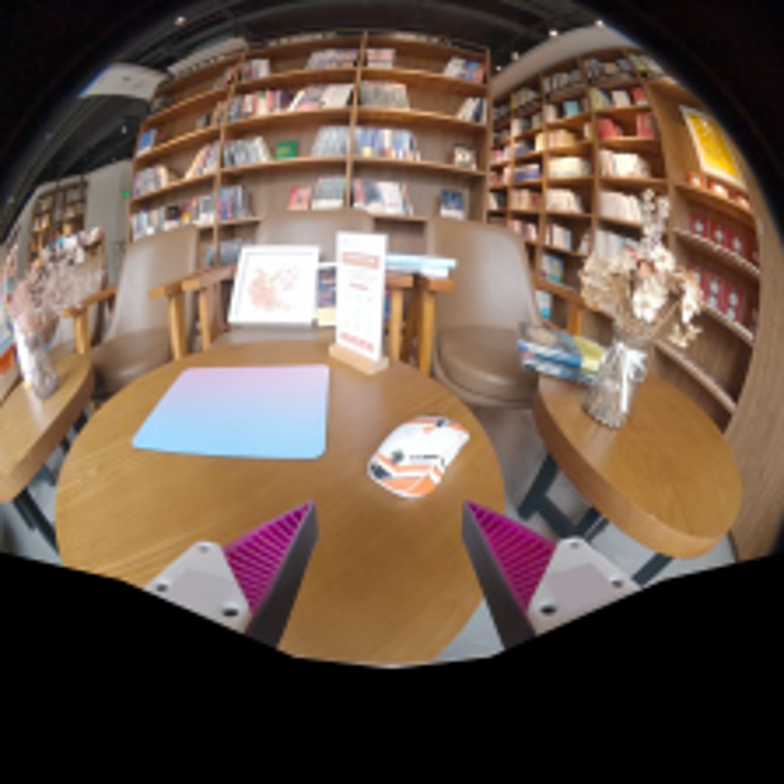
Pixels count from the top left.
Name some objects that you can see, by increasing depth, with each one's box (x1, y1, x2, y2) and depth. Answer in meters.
orange and white mouse: [368, 416, 469, 497]; 0.275 m
clear glass vase: [584, 326, 651, 427]; 0.352 m
pink and blue mousepad: [133, 364, 329, 458]; 0.371 m
white table sign: [336, 231, 388, 364]; 0.425 m
stack of books: [518, 322, 606, 385]; 0.536 m
stack of books: [385, 252, 455, 276]; 0.742 m
brown leather chair: [427, 217, 542, 410]; 0.833 m
white framed picture: [228, 245, 318, 326]; 0.935 m
brown leather chair: [214, 206, 374, 346]; 0.974 m
stack of books: [354, 178, 413, 217]; 1.572 m

